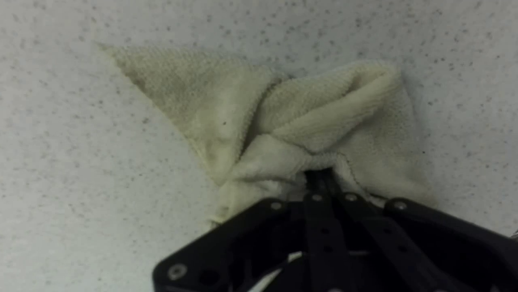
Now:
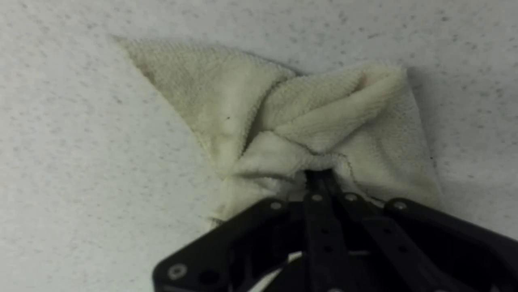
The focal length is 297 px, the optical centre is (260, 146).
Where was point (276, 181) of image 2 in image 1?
moved
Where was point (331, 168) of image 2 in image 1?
moved
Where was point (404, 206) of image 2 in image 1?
on the gripper
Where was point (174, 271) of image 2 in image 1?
on the gripper
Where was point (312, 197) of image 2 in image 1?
on the gripper
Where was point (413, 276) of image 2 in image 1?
on the gripper
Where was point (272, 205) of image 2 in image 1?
on the gripper
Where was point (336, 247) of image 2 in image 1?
on the gripper
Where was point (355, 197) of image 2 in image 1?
on the gripper
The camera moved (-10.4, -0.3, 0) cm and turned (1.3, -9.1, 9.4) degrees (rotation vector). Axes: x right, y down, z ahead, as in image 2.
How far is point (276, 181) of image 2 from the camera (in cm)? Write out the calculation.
Same point in image 1: it moved, so can't triangulate
Depth ≈ 14.6 cm
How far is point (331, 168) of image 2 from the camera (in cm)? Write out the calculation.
Same point in image 1: it moved, so can't triangulate
Depth ≈ 15.7 cm
